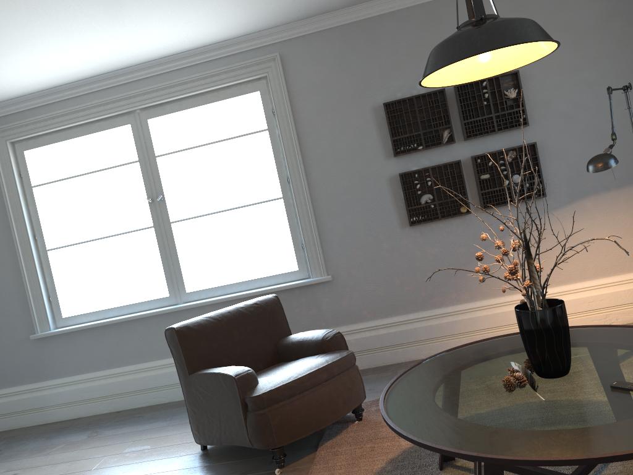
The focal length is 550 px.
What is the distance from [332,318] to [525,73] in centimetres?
236

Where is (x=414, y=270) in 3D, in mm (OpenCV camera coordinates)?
(761, 285, 4259)

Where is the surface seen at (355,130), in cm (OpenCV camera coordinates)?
(30, -80, 425)

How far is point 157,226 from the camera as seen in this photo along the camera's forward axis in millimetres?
4566

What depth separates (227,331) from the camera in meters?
3.43

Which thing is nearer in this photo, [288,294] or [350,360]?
[350,360]

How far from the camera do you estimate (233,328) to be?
347 centimetres

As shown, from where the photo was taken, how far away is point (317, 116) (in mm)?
4286

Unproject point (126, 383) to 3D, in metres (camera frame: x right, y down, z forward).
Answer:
(-1.60, 1.25, 4.61)

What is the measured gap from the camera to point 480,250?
165 inches

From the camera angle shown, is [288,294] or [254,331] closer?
[254,331]

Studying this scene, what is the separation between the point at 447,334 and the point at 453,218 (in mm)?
893

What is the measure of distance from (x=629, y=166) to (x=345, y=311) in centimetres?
236

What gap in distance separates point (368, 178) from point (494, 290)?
129 centimetres

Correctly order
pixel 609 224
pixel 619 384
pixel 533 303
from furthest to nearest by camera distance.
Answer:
1. pixel 609 224
2. pixel 533 303
3. pixel 619 384

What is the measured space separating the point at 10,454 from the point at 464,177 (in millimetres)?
3992

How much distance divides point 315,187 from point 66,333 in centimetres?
249

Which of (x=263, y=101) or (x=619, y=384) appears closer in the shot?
(x=619, y=384)

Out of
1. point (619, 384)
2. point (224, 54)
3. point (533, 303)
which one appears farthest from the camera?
point (224, 54)

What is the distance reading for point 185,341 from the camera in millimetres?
3272

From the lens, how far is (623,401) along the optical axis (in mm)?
1724

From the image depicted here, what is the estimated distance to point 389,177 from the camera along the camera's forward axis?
4241 mm

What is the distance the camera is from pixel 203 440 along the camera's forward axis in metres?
3.25
